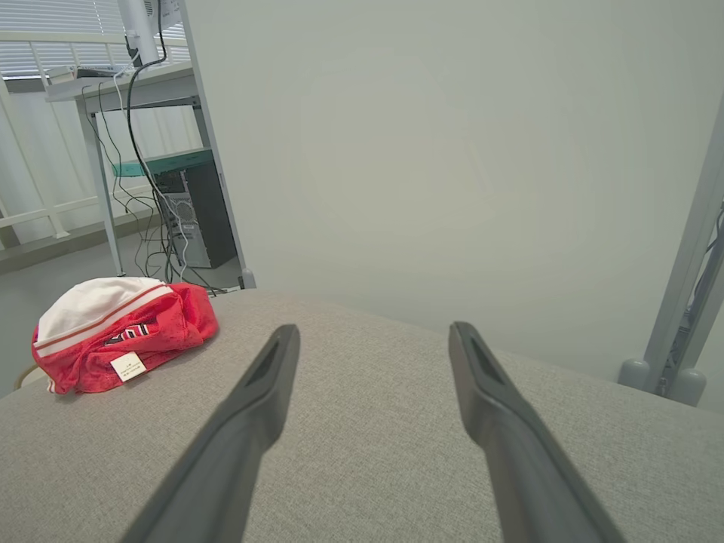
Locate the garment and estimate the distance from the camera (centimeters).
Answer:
[118, 332], 44.3 centimeters

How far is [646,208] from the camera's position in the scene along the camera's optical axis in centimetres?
50.7

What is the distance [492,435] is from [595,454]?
0.28 metres

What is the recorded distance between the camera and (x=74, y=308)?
417 millimetres

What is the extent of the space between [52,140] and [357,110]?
2.46 metres

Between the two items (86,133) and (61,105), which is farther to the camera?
(61,105)

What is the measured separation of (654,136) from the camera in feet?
1.56

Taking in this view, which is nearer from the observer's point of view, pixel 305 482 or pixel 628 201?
pixel 305 482

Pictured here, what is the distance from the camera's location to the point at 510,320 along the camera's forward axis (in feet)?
2.23

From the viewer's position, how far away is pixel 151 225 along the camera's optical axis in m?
2.54

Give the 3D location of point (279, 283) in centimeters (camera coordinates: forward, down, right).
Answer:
(103.4, 3.3, -22.8)

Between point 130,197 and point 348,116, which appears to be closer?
point 348,116

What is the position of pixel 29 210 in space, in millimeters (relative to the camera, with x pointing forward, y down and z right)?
(2208, -362, -1956)

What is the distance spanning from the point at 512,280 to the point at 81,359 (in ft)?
2.07

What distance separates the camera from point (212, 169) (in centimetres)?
182.6

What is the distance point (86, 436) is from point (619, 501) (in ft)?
1.49

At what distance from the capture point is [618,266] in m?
0.55

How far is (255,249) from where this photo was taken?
3.424 feet
